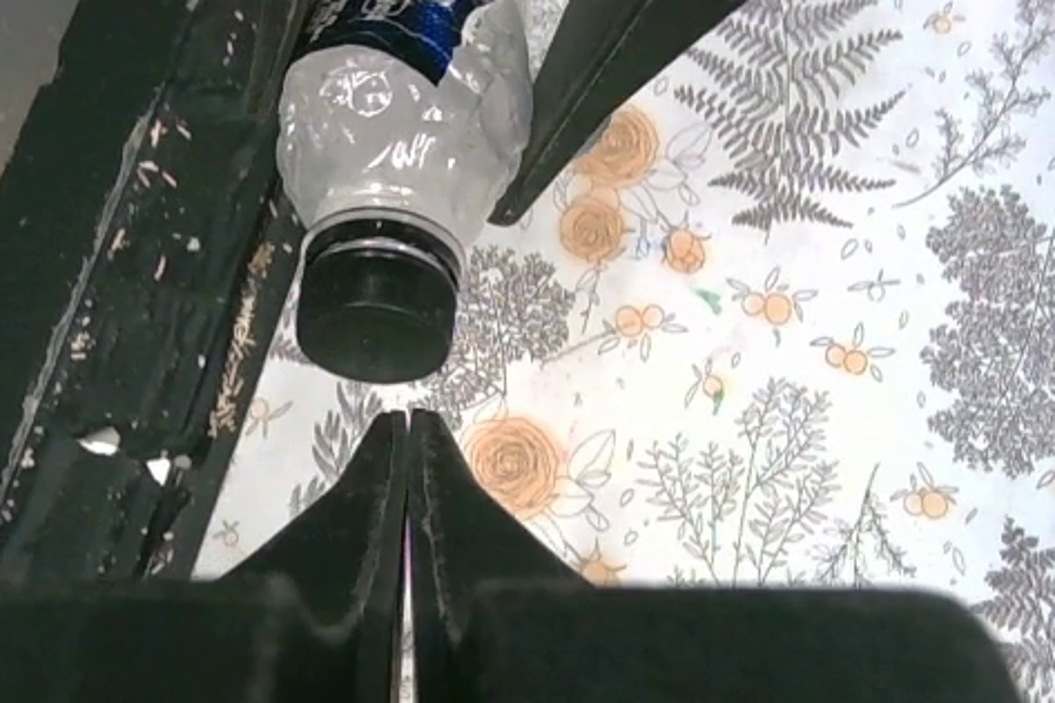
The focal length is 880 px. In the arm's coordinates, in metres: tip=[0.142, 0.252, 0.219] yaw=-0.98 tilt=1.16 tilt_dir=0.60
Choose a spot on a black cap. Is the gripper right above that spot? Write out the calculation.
Black cap: pixel (380, 277)
Going straight down, the gripper lands at: (430, 518)
Error right in the image ~ -0.005 m
Error up in the image ~ 0.027 m
Image right, in the arm's axes = (cos(yaw), sin(yaw)) = (cos(-0.98), sin(-0.98)) = (0.557, -0.830)
Image up, in the arm's axes = (-sin(yaw), cos(yaw)) = (0.830, 0.557)
Move = error right * image right + error up * image up = -0.005 * (0.557, -0.830) + 0.027 * (0.830, 0.557) = (0.020, 0.019) m
Target = tip + move = (0.142, 0.252) + (0.020, 0.019) = (0.162, 0.271) m
Length of the move = sqrt(0.020**2 + 0.019**2) = 0.028 m
Lined up (within 0.02 m)? 0.028 >= 0.02, so no
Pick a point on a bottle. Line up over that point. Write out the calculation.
Bottle: pixel (404, 108)
Going straight down, the gripper lands at: (430, 518)
Error right in the image ~ 0.000 m
Error up in the image ~ 0.060 m
Image right, in the arm's axes = (cos(yaw), sin(yaw)) = (cos(-0.98), sin(-0.98)) = (0.557, -0.830)
Image up, in the arm's axes = (-sin(yaw), cos(yaw)) = (0.830, 0.557)
Move = error right * image right + error up * image up = 0.000 * (0.557, -0.830) + 0.060 * (0.830, 0.557) = (0.050, 0.033) m
Target = tip + move = (0.142, 0.252) + (0.050, 0.033) = (0.192, 0.285) m
Length of the move = sqrt(0.050**2 + 0.033**2) = 0.060 m
Lined up already (within 0.02 m)? 0.060 >= 0.02, so no
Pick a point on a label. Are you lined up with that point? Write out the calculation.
Label: pixel (355, 10)
Going straight down, the gripper lands at: (430, 518)
Error right in the image ~ -0.011 m
Error up in the image ~ 0.084 m
Image right, in the arm's axes = (cos(yaw), sin(yaw)) = (cos(-0.98), sin(-0.98)) = (0.557, -0.830)
Image up, in the arm's axes = (-sin(yaw), cos(yaw)) = (0.830, 0.557)
Move = error right * image right + error up * image up = -0.011 * (0.557, -0.830) + 0.084 * (0.830, 0.557) = (0.064, 0.056) m
Target = tip + move = (0.142, 0.252) + (0.064, 0.056) = (0.206, 0.308) m
Length of the move = sqrt(0.064**2 + 0.056**2) = 0.085 m
Lined up (within 0.02 m)? 0.085 >= 0.02, so no
